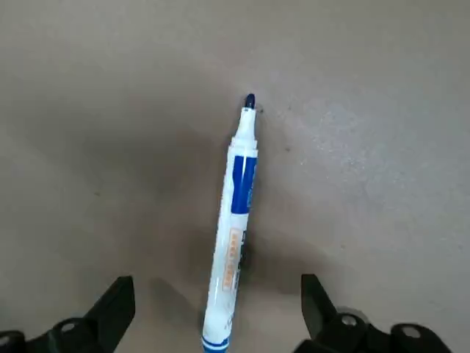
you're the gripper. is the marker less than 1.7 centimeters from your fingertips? no
